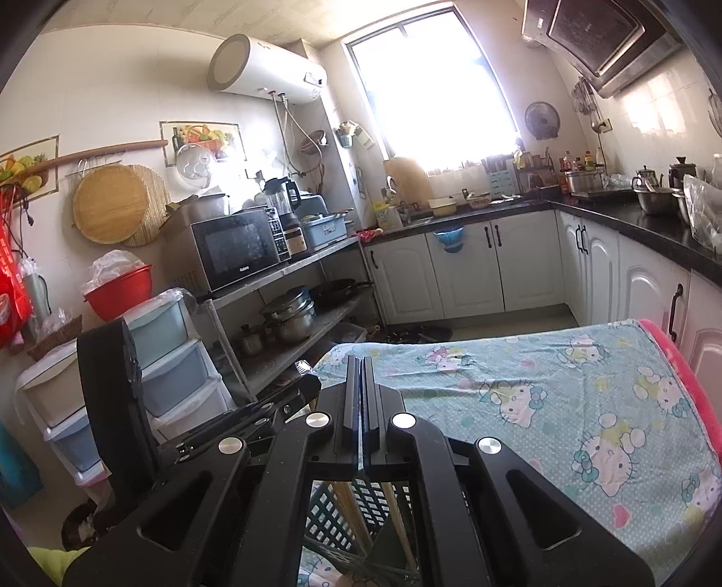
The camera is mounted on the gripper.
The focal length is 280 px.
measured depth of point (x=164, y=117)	0.97 m
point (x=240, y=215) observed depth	1.03 m
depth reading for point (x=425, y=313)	1.83 m
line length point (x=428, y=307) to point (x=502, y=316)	0.51 m
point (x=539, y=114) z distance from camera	1.37 m
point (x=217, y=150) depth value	1.30 m
